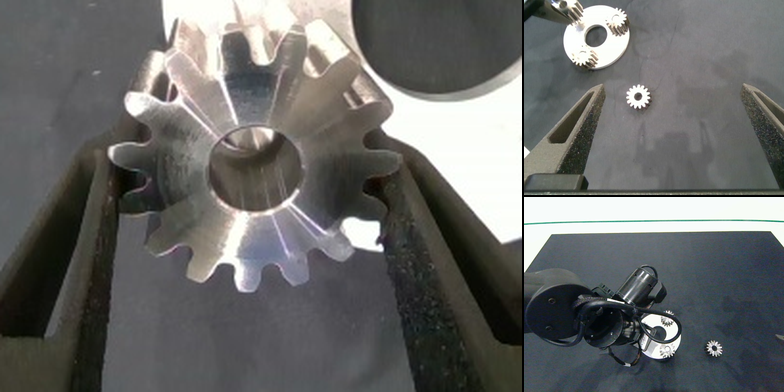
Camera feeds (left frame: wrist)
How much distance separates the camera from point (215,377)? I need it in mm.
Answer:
It's roughly 207 millimetres from the lens.
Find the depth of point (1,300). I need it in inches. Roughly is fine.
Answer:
Maybe 3 inches.
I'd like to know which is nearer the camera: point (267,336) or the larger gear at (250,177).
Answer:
It looks like the larger gear at (250,177) is nearer.
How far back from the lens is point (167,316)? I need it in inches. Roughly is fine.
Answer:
Looks like 8 inches.
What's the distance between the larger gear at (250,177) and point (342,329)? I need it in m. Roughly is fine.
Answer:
Best guess: 0.10 metres.
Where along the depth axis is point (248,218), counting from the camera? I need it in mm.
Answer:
Estimated at 109 millimetres.
